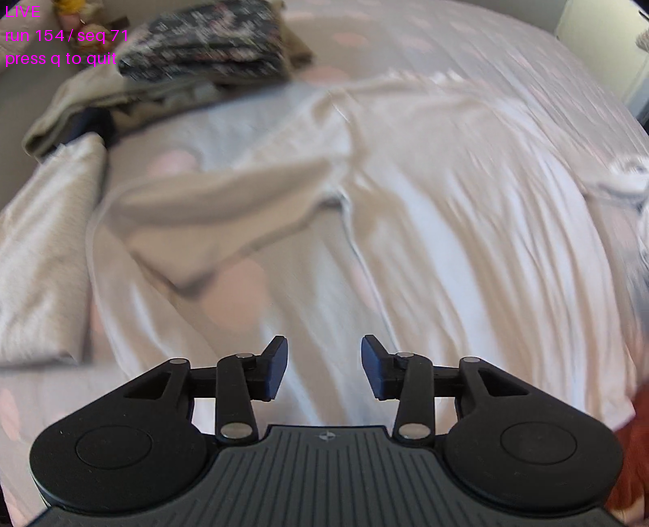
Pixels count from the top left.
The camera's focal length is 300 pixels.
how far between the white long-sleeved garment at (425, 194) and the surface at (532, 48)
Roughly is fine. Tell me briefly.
roughly 812mm
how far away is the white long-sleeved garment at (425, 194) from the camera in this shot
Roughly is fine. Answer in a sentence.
I'd say 319mm.
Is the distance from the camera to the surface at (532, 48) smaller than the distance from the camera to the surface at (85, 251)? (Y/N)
N
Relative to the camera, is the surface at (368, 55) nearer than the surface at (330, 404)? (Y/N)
N
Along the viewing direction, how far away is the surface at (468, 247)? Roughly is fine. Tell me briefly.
Roughly 295mm.
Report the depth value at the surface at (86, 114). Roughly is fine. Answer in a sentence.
I'd say 280mm.
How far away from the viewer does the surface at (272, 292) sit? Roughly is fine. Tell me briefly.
Maybe 274mm.
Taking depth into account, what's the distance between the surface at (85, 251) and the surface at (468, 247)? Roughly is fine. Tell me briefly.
Straight line: 414mm.
